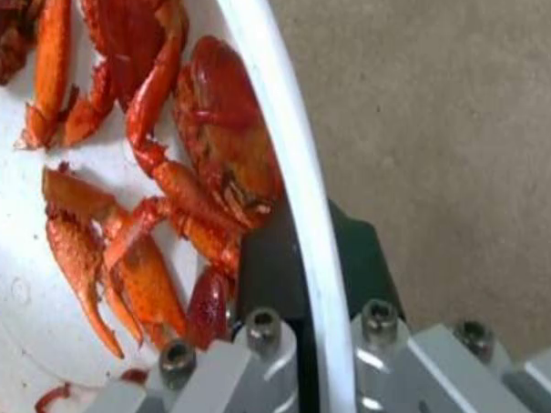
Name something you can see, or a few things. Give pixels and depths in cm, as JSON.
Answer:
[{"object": "shrimp", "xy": [136, 122], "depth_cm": 16.0}]

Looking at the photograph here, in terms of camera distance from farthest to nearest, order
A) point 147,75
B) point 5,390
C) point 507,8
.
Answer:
point 507,8 → point 5,390 → point 147,75

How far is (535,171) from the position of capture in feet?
2.10

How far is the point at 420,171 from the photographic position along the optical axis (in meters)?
0.69

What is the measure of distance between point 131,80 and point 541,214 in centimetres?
65.0

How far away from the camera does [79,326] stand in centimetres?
19.6

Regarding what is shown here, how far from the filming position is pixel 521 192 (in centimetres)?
64.9

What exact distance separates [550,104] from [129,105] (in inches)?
25.41

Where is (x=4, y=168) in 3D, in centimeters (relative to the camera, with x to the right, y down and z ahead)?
(-12.0, -1.2, 19.2)

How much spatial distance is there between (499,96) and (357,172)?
0.22 meters

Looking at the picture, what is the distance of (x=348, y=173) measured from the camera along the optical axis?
0.73m

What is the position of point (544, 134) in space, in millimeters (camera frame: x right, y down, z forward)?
(379, -77, 633)

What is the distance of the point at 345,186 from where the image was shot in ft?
2.42

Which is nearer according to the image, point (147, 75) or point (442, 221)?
point (147, 75)

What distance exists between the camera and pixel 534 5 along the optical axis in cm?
62.2

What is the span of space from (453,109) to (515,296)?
0.23 metres

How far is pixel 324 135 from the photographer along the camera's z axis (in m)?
0.74

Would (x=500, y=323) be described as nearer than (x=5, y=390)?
No
